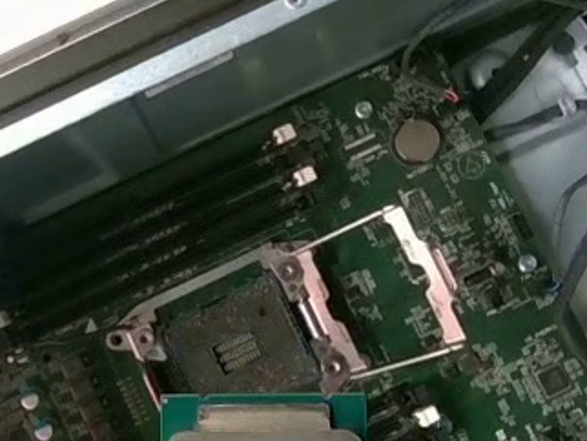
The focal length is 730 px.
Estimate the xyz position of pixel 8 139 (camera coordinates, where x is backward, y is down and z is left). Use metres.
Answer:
(-0.177, -0.021, 0.072)

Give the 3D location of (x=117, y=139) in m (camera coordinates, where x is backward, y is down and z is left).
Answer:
(-0.258, -0.029, 0.064)

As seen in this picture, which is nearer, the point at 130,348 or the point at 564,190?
the point at 130,348

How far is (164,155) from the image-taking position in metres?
0.32

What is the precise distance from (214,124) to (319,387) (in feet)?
0.41

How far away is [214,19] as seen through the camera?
183mm

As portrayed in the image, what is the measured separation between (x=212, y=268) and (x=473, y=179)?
125 millimetres

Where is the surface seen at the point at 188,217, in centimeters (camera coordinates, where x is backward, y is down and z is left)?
(-32.4, -0.1, 4.8)

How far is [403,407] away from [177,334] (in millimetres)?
103

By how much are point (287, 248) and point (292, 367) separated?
0.172ft

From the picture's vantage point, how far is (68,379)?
310 millimetres

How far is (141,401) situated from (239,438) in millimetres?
173

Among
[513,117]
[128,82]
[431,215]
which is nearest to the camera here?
[128,82]

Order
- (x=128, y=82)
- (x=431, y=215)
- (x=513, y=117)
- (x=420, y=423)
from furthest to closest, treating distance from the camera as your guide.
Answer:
1. (x=513, y=117)
2. (x=431, y=215)
3. (x=420, y=423)
4. (x=128, y=82)

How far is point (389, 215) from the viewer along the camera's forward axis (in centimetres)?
33.2

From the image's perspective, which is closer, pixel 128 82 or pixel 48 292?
pixel 128 82

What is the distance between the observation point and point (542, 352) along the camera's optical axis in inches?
13.17

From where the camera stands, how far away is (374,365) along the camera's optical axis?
327 millimetres

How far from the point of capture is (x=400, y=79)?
338mm

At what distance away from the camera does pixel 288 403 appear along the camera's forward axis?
171 millimetres

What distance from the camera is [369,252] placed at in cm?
33.2

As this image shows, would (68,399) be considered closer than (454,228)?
Yes

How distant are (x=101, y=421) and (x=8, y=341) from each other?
0.176ft
